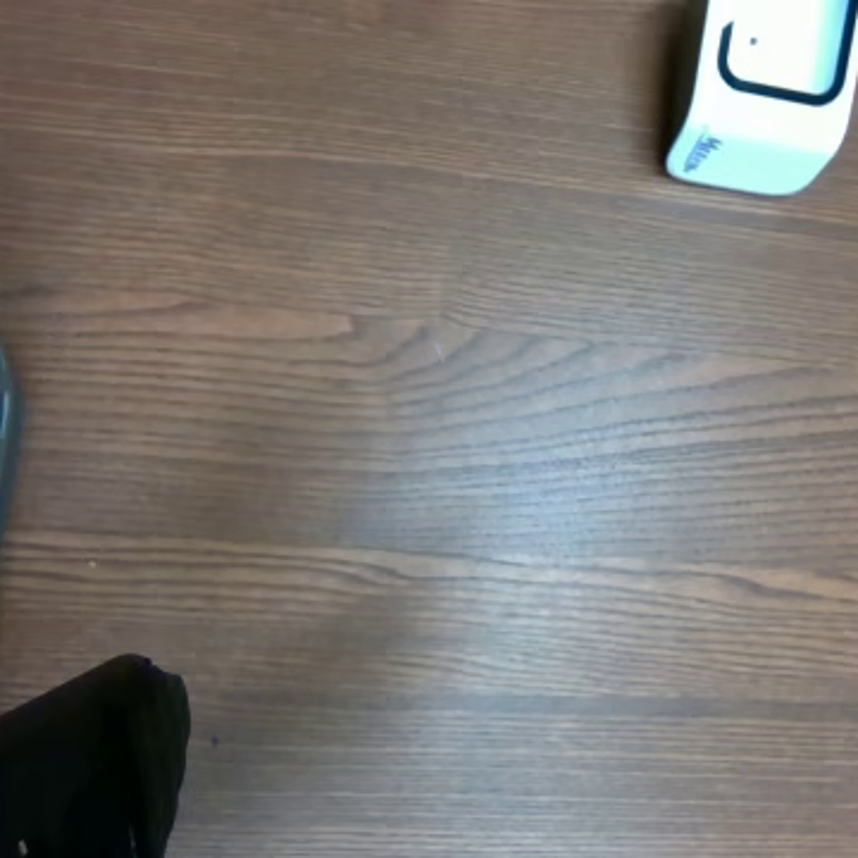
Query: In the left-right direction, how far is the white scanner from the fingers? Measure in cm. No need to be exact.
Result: Right 12 centimetres
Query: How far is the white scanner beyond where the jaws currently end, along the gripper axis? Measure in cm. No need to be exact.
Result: 38 centimetres
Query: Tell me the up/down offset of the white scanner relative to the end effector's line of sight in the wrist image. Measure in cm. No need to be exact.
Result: Up 6 centimetres
